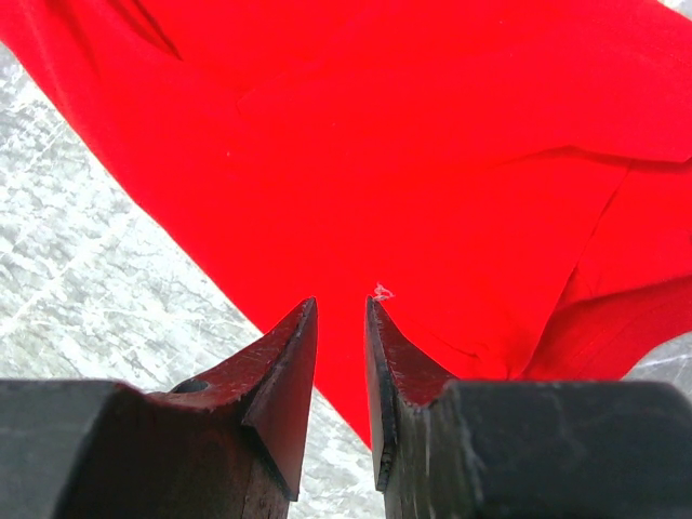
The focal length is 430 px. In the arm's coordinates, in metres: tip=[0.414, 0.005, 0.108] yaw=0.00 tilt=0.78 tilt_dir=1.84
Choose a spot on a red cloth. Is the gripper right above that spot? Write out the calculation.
Red cloth: pixel (411, 142)
Spot straight below the gripper: (385, 272)
Error right in the image ≈ 0.013 m
Error up in the image ≈ 0.067 m
Image right, in the arm's axes = (cos(yaw), sin(yaw)) = (cos(0.00), sin(0.00)) = (1.000, 0.000)
Image up, in the arm's axes = (-sin(yaw), cos(yaw)) = (0.000, 1.000)
Move = error right × image right + error up × image up = 0.013 × (1.000, 0.000) + 0.067 × (0.000, 1.000) = (0.013, 0.067) m
New position = tip + move = (0.414, 0.005) + (0.013, 0.067) = (0.427, 0.072) m
Length of the move = √(0.013² + 0.067²) = 0.068 m
Lined up (within 0.02 m)? 0.068 ≥ 0.02, so no
